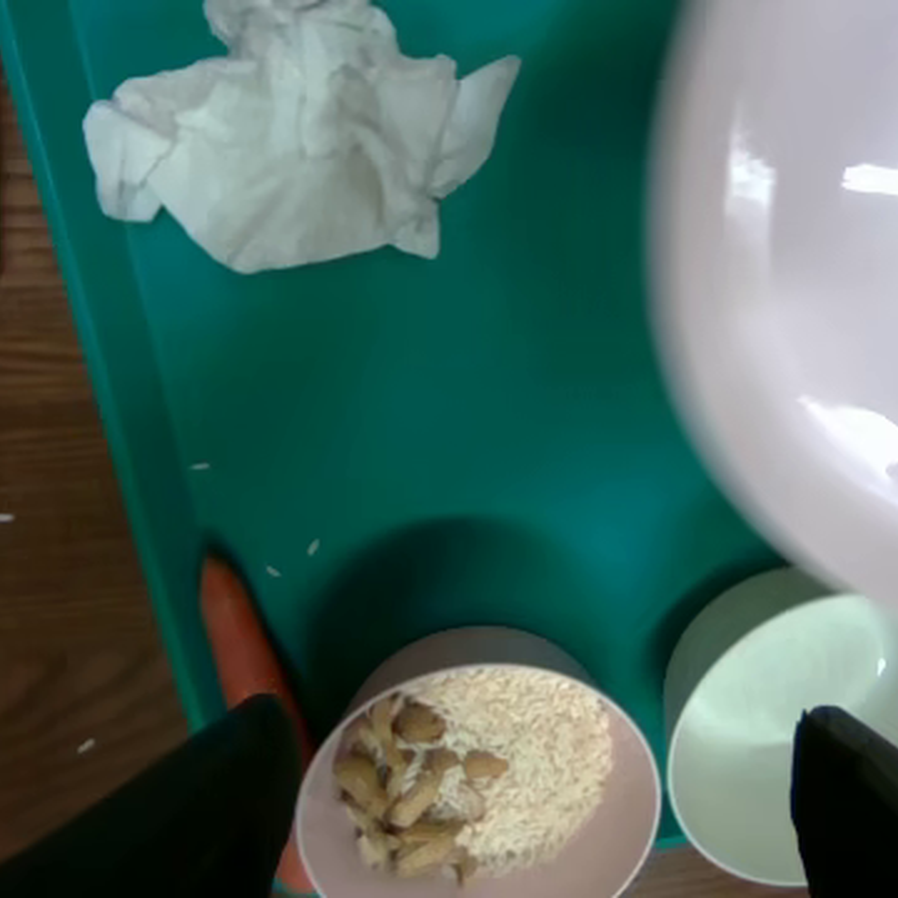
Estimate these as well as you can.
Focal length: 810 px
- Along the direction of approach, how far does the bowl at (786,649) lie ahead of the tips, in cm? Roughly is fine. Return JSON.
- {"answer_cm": 17}
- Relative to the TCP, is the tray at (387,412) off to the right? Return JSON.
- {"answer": false}
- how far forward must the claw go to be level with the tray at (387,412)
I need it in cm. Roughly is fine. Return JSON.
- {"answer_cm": 18}
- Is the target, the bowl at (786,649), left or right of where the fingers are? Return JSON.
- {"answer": "right"}
